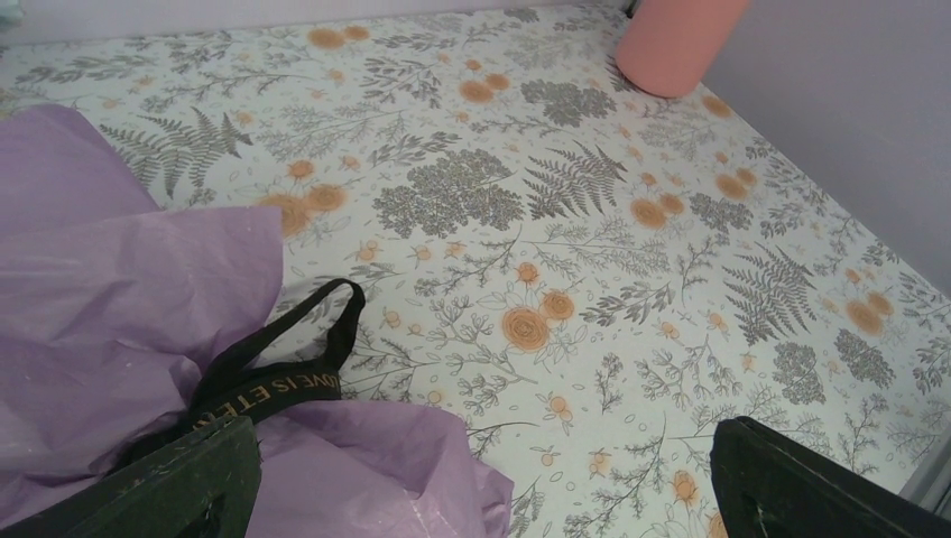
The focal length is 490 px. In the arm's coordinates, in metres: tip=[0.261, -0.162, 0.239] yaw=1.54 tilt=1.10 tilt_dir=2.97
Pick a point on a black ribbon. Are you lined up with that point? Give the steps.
Black ribbon: pixel (252, 392)
Going straight down, the gripper lands: below the picture
Gap right in the picture: about -0.080 m
Gap up in the picture: about 0.067 m
Picture right, in the arm's axes = (cos(yaw), sin(yaw)) = (cos(1.54), sin(1.54)) = (0.031, 1.000)
Picture up, in the arm's axes = (-sin(yaw), cos(yaw)) = (-1.000, 0.031)
Move = gap right * picture right + gap up * picture up = -0.080 * (0.031, 1.000) + 0.067 * (-1.000, 0.031) = (-0.069, -0.078) m
New position = tip + move = (0.261, -0.162) + (-0.069, -0.078) = (0.192, -0.240) m
Distance to move = sqrt((-0.069)^2 + (-0.078)^2) = 0.104 m
Lined up (within 0.02 m)? 0.104 >= 0.02, so no
